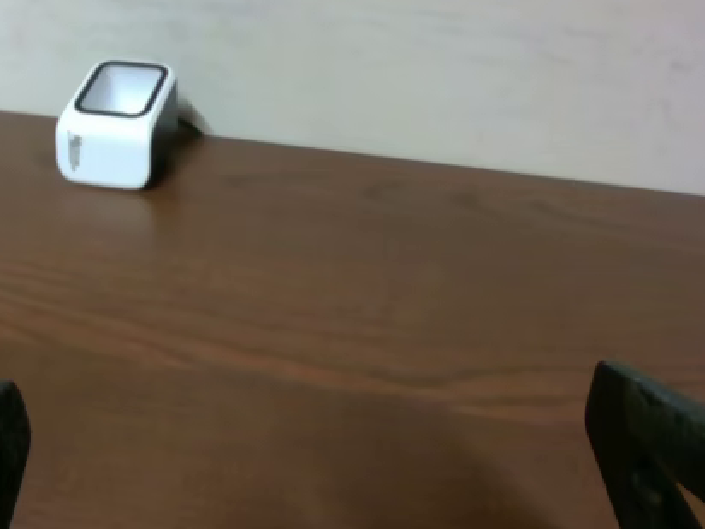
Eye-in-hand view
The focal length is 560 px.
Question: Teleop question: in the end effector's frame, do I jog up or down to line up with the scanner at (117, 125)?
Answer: down

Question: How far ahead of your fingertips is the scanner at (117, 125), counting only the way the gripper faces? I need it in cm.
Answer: 38.9 cm

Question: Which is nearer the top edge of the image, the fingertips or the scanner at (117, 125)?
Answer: the scanner at (117, 125)

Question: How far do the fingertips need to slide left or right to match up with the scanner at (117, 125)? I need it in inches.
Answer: left: 6.1 in

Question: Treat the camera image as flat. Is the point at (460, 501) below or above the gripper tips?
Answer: below

